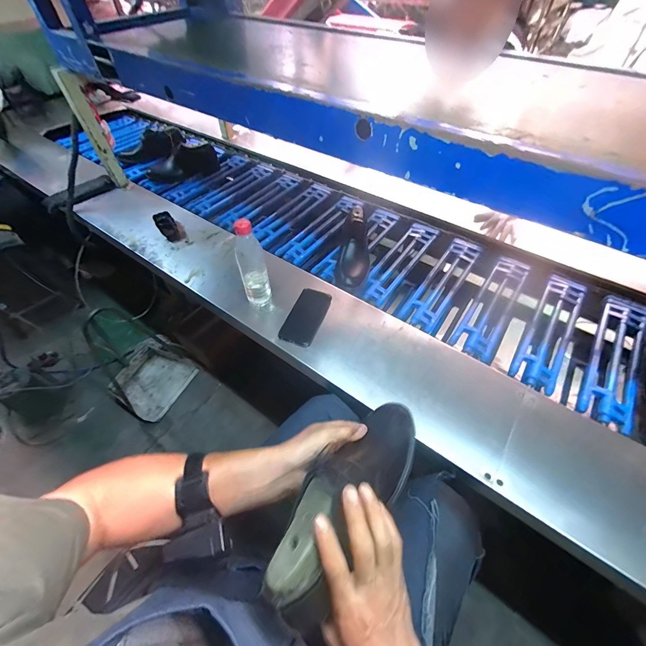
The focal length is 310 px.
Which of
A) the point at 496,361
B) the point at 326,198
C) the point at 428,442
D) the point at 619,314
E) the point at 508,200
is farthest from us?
the point at 326,198

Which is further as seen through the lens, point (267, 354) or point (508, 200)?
point (267, 354)

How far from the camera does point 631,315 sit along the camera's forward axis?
842 millimetres

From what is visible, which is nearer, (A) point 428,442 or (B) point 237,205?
(A) point 428,442

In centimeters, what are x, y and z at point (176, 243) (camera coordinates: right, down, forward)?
(-47.6, -25.9, 100.1)

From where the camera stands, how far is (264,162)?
4.714 ft

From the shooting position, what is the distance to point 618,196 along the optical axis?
1.153 ft

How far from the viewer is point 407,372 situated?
0.674m

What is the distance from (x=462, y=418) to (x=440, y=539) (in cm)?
22.9

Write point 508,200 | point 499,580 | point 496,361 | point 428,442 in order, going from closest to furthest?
point 508,200 → point 428,442 → point 496,361 → point 499,580

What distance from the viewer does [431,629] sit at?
394 millimetres

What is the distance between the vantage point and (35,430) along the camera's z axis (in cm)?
151.5

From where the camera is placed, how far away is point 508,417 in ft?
1.995

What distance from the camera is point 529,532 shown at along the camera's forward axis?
1.444 meters

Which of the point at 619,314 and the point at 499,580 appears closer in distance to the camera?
the point at 619,314

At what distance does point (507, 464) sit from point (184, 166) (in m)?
1.521

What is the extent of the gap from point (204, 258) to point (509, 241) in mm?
958

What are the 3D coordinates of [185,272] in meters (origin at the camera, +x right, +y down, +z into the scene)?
(-0.403, -0.150, 0.908)

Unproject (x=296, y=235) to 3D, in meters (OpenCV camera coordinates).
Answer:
(-0.093, -0.307, 1.081)

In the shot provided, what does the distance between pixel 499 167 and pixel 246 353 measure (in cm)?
131.3

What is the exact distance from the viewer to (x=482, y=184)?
1.398 ft

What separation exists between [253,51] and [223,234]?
0.824 m

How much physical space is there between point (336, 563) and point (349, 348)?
0.465 meters
